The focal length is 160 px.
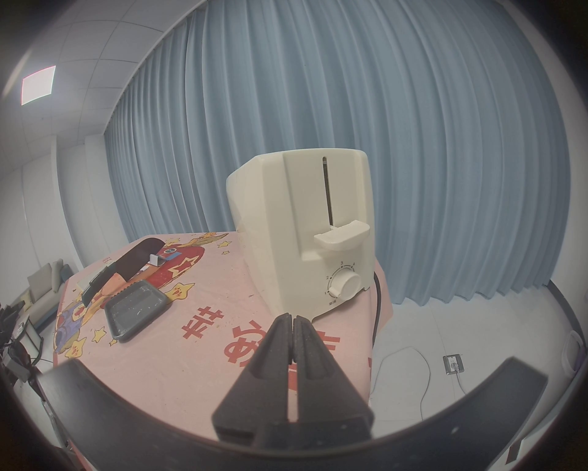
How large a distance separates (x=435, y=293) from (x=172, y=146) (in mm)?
2281

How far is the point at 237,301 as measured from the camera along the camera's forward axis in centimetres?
19.6

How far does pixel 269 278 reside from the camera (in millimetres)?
133

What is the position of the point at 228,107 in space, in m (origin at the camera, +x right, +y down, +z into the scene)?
(-0.411, -0.798, 0.777)

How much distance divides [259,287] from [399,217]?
2.799ft

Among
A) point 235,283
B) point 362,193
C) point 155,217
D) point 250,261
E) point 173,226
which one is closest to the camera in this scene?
point 362,193

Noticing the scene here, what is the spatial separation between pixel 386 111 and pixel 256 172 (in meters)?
0.869

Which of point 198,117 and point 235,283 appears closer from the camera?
point 235,283

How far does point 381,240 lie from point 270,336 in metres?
0.928

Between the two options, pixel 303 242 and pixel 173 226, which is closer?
pixel 303 242

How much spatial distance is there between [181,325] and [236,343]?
86 millimetres

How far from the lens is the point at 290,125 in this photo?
0.736 meters

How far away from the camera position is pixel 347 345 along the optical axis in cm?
12.0

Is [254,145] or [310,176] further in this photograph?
[254,145]

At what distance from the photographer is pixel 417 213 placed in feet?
2.302

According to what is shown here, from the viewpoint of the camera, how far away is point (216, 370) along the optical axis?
0.351 ft

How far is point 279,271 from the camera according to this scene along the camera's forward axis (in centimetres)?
12.1

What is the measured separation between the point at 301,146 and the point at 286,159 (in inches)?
31.04

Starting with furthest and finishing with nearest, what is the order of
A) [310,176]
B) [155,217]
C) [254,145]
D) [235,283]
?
[155,217], [254,145], [235,283], [310,176]

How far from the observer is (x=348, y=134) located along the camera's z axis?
684 mm

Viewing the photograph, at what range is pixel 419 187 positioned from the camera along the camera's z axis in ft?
2.123

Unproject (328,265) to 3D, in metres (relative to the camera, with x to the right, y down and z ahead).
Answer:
(0.029, 0.025, 0.133)

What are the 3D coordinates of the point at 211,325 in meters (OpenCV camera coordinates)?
(-0.098, 0.105, 0.159)
